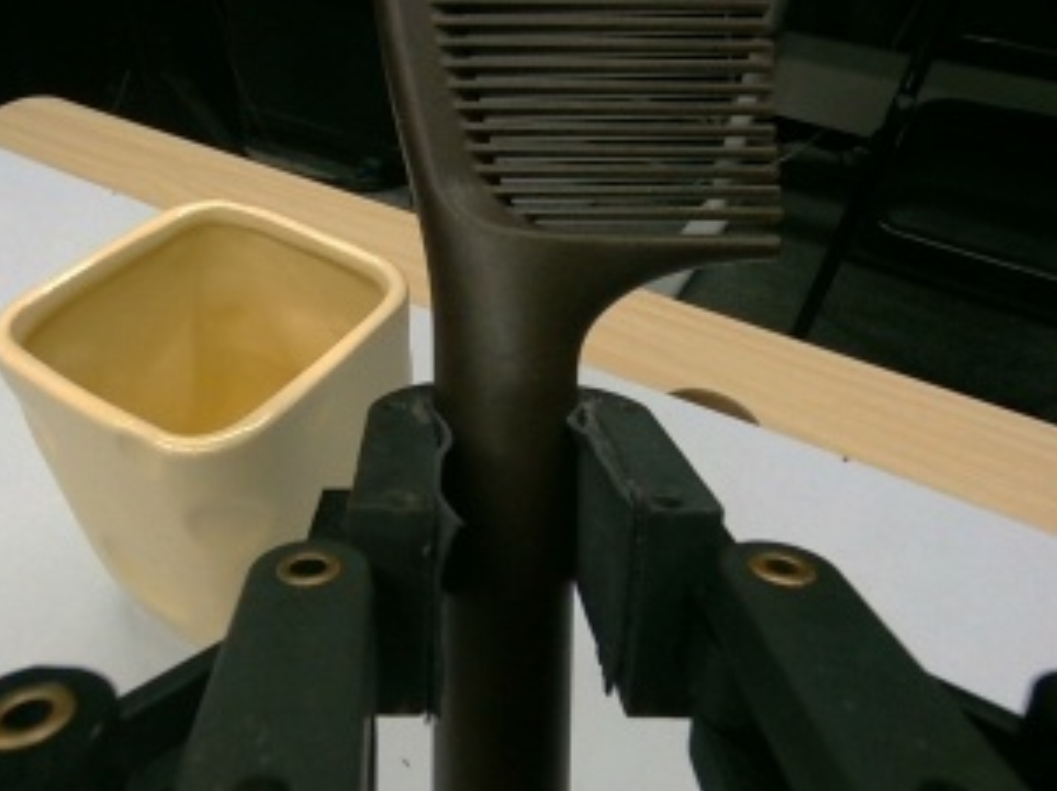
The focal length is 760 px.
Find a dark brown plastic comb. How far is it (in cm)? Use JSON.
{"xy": [582, 96], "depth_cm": 7.6}
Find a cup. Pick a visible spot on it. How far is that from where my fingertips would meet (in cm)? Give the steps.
Where the fingertips would meet: at (500, 449), depth ≈ 11.2 cm
Cup: at (201, 358), depth ≈ 24.5 cm
Forward = object depth - fingertip depth = 24.5 - 11.2 = 13.3 cm
Right of the fingertips ≈ -8.6 cm
Down from the fingertips ≈ -2.1 cm
Straight-line distance = √(forward² + right² + down²) = √(13.3² + (-8.6)² + (-2.1)²) = 16.0 cm
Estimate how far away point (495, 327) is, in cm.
7.7
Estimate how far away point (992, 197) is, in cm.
83.1
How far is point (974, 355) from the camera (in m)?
1.28
